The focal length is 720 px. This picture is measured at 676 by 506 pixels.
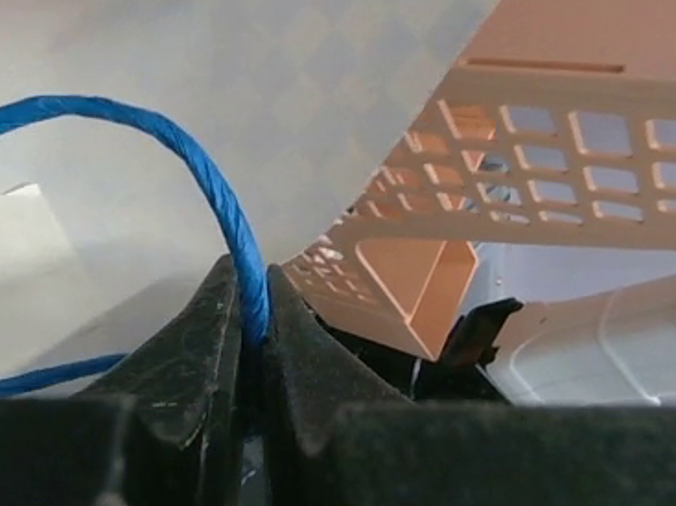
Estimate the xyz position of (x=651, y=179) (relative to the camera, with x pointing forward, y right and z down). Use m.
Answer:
(0.223, 0.092, -0.022)

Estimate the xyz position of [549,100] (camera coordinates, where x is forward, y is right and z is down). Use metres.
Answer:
(0.207, 0.059, -0.043)

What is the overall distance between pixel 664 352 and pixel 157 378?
385 mm

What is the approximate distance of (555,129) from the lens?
22.1 centimetres

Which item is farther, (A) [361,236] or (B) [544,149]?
(A) [361,236]

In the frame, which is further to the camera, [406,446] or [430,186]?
[430,186]

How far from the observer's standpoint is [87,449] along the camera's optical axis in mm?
33

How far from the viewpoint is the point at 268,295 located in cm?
11.7

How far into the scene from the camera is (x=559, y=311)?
0.48m

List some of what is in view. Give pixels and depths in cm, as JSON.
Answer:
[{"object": "peach perforated rack", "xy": [643, 105], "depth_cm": 19.3}]

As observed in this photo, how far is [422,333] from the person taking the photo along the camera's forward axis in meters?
0.51

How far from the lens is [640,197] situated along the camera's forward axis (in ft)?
0.77

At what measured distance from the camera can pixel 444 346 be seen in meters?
0.54

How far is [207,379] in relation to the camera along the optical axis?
0.08m

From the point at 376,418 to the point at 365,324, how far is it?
18.40 inches

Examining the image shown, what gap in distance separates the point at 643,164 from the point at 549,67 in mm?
45

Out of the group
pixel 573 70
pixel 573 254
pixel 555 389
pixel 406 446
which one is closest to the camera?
pixel 406 446

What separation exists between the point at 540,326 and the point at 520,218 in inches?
8.62
